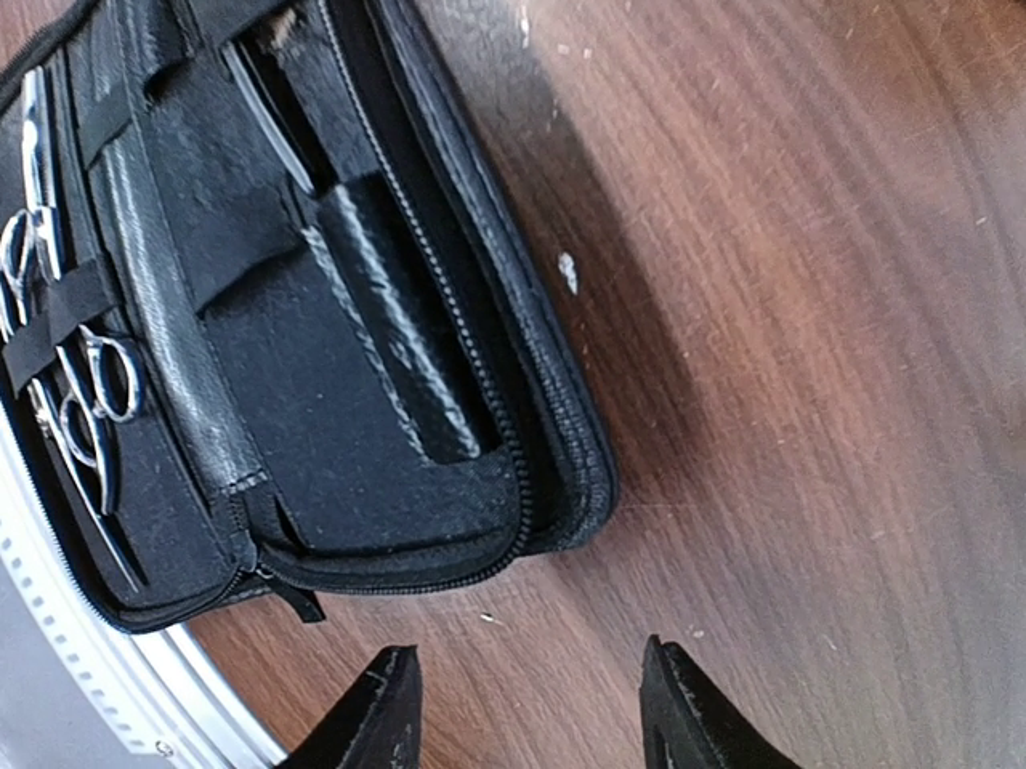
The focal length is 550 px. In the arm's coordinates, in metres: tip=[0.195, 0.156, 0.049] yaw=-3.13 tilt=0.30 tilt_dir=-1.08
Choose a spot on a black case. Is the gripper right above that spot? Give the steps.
Black case: pixel (369, 420)
Where the gripper would land: (553, 568)
Offset right in the image: about -0.037 m
Offset up in the image: about 0.043 m
Image right, in the arm's axes = (cos(yaw), sin(yaw)) = (cos(-3.13), sin(-3.13)) = (-1.000, -0.012)
Image up, in the arm's axes = (-sin(yaw), cos(yaw)) = (0.012, -1.000)
Move = offset right * image right + offset up * image up = -0.037 * (-1.000, -0.012) + 0.043 * (0.012, -1.000) = (0.038, -0.043) m
New position = tip + move = (0.195, 0.156) + (0.038, -0.043) = (0.233, 0.113) m
Length of the move = sqrt(0.038^2 + (-0.043)^2) = 0.057 m
Lined up (within 0.02 m)? 0.057 >= 0.02, so no
